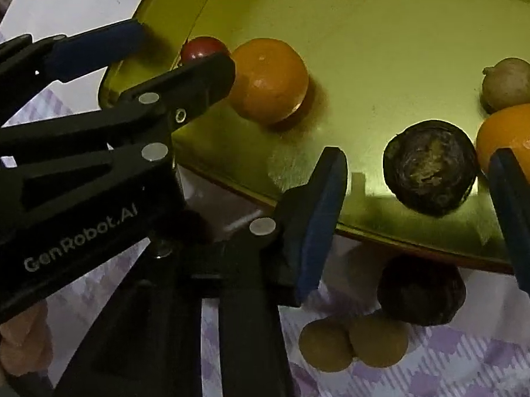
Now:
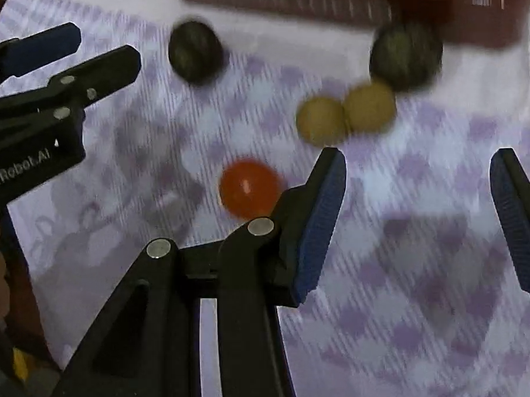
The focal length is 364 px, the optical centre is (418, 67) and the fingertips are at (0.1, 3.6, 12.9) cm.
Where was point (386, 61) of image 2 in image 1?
[398, 307]
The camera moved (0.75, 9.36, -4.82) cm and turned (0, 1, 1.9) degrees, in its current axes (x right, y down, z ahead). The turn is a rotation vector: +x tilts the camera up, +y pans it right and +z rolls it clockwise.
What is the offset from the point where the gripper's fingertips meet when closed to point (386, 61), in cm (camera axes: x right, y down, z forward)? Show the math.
In image 1: (398, 307)
Lens distortion: too large to triangulate
Estimated depth ≈ 16.5 cm
Right of the camera = (x - centre x) * depth / focal length = (386 - 418) * 16.5 / 364 = -1.5 cm
Down from the camera = (y - centre y) * depth / focal length = (61 - 67) * 16.5 / 364 = -0.3 cm
From the fingertips = (right, down, depth) - fingertips = (-1.5, -0.3, 16.5) - (0.1, 3.6, 12.9) = (-1.6, -3.9, 3.6) cm
Is that point where the fingertips would close? no
